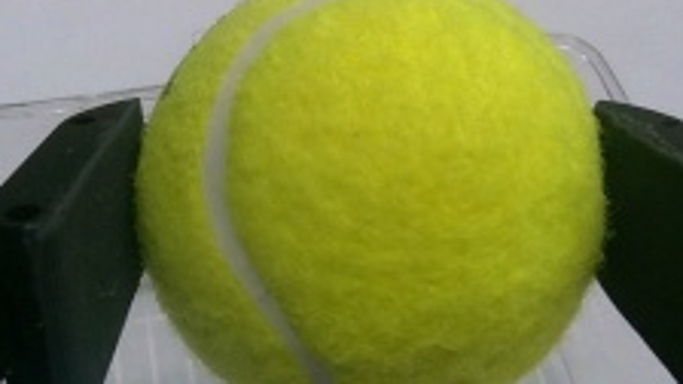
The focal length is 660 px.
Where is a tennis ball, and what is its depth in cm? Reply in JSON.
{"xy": [370, 199], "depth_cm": 8.1}
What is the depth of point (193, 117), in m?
0.090
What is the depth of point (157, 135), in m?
0.096
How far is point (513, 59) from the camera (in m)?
0.088
